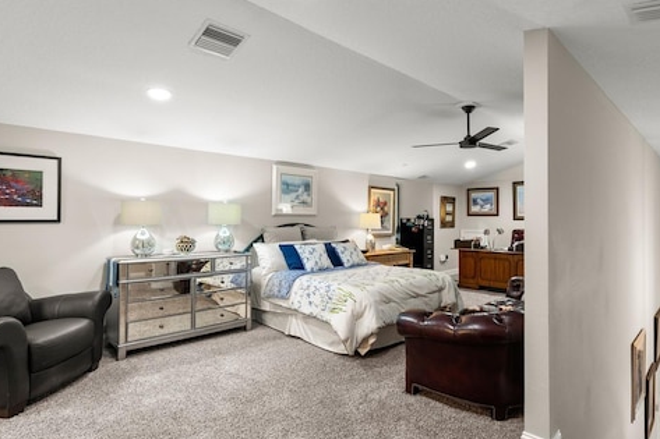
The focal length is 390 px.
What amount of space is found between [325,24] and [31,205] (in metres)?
3.36

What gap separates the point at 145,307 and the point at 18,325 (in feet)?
4.23

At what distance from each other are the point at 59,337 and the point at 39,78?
6.66ft

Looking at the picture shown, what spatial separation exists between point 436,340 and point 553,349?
0.87m

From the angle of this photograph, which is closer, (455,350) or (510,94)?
(455,350)

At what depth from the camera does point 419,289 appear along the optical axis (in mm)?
4342

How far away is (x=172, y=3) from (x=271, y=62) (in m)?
0.93

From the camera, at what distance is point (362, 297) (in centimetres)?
385

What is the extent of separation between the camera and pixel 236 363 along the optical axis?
3.77 m

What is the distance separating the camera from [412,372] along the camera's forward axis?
3.05 metres

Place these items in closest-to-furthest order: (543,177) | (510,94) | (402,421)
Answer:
1. (543,177)
2. (402,421)
3. (510,94)

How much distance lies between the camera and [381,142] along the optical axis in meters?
5.69

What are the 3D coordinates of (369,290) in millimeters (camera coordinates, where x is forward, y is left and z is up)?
(3931, -406, -710)

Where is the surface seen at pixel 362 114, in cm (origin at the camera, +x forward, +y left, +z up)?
(467, -40, 126)

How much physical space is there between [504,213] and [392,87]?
5209mm

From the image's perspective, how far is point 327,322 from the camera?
13.4 feet

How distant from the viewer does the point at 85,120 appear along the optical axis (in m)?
4.00

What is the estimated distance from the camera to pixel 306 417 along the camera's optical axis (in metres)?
2.72

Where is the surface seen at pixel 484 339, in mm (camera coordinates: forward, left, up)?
(2615, -1060, -814)

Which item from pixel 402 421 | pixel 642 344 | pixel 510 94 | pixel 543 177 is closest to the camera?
pixel 543 177

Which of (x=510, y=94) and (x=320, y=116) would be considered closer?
(x=510, y=94)

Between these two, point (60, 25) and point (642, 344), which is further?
point (642, 344)

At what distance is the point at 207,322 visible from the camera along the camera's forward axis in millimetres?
4526
